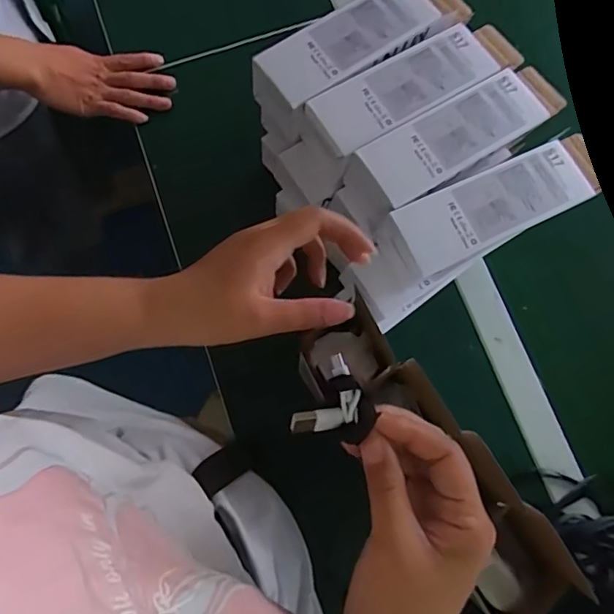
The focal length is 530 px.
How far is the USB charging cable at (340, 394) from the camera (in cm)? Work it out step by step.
Edges: (342, 354), (291, 432)
Actual size ≈ 4.8 cm
Size in pixels = √((342 - 291)² + (432 - 354)²) = 93 px
Depth = focal length × actual size / size in pixels = 530 × 4.8 / 93 = 27.4 cm
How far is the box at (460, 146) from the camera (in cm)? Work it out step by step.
Edges: (350, 205), (553, 87)
Actual size ≈ 21.5 cm
Size in pixels = √((553 - 350)² + (205 - 87)²) = 235 px
Depth = focal length × actual size / size in pixels = 530 × 21.5 / 235 = 48.5 cm
